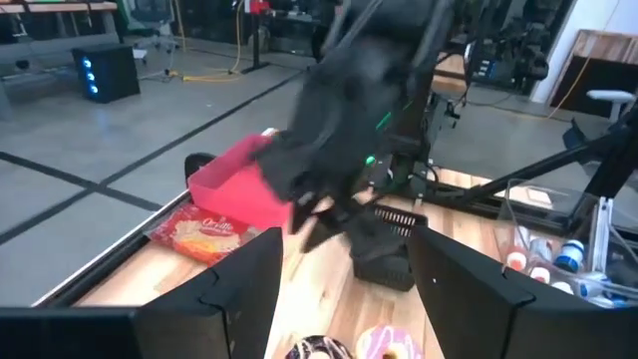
Input: For the fingers to point straight at the black basket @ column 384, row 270, how much horizontal and vertical travel is needed? Measure in m. Round it.
Output: Right: 0.08 meters, then down: 0.23 meters
Input: Operator question: how far should I jog the arm left/right and up/down to center on the pink-iced doughnut @ column 384, row 343? Measure in m. Round it.
Output: Right: 0.07 meters, then down: 0.26 meters
Input: What is the forward (approach-axis) distance from the jaw tips to the pink-iced doughnut @ column 384, row 343? Measure in m. Round it.
Output: 0.20 meters
